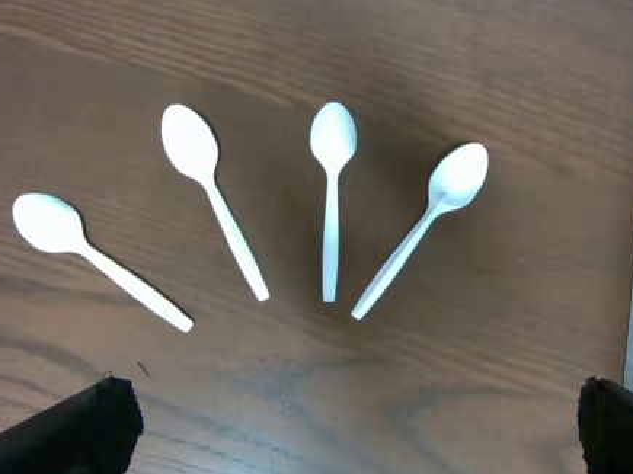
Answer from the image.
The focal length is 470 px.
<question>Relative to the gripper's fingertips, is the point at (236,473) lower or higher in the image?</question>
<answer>lower</answer>
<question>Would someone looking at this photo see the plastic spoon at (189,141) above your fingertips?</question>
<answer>yes</answer>
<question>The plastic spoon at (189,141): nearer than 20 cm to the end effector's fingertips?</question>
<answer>no</answer>
